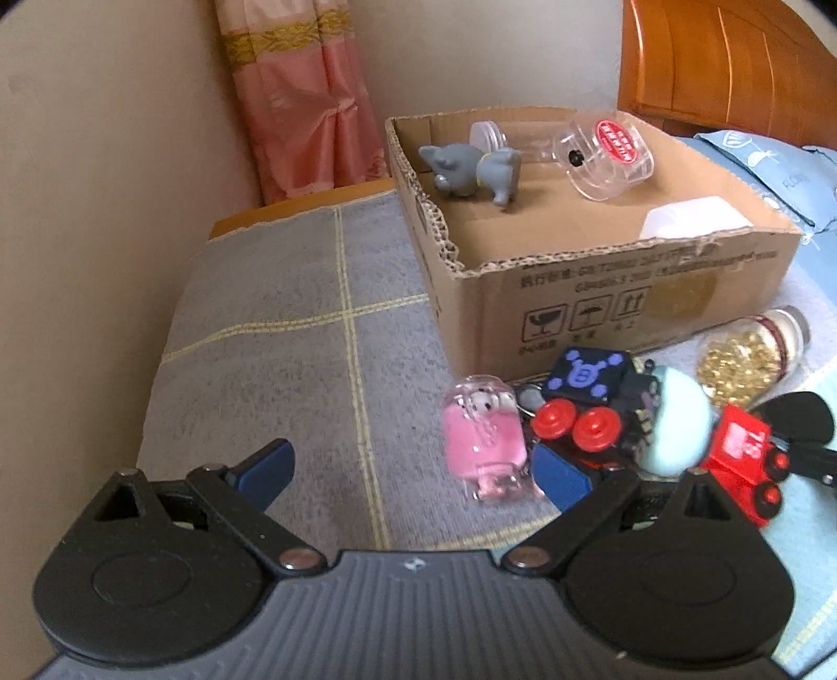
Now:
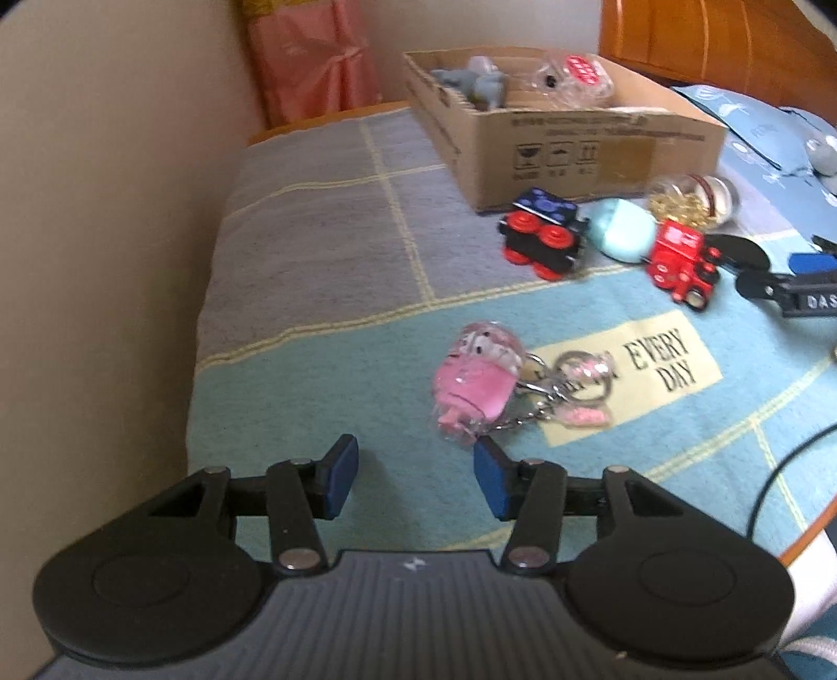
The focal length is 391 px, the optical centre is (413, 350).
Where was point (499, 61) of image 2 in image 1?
[510, 128]
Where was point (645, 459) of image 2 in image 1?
out of view
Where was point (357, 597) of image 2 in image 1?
on the gripper
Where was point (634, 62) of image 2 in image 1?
[658, 108]
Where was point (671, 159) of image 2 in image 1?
[734, 287]
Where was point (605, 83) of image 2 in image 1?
[644, 158]
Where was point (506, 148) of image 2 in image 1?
[510, 318]
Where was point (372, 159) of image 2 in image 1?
[339, 281]
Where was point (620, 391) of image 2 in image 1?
hidden
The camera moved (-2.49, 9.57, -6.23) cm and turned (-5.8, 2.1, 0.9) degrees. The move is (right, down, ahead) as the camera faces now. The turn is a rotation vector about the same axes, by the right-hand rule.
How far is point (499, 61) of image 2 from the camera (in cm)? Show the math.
Same point in image 1: (510, 128)
Lens distortion: too large to triangulate
Depth by eye ≈ 35.0 cm
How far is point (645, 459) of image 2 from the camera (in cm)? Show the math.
Same point in image 1: out of view, so can't triangulate
Depth by eye ≈ 14.9 cm
